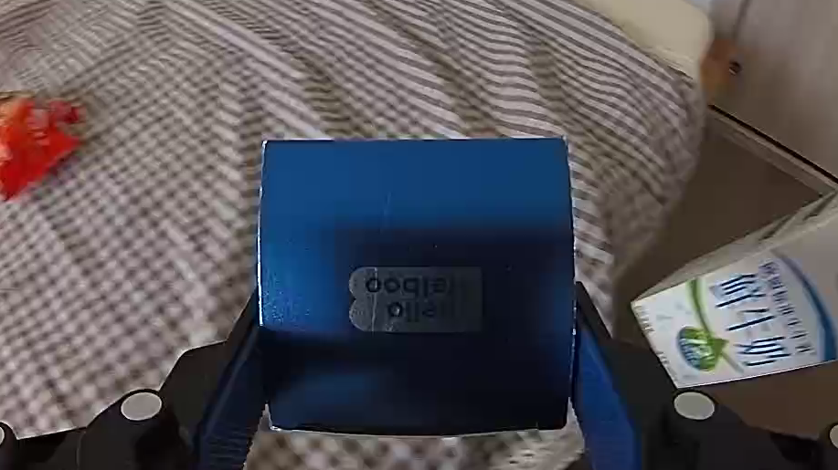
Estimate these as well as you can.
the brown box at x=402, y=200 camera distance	No brown box in view
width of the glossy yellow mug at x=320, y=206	Not in view
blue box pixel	x=415, y=285
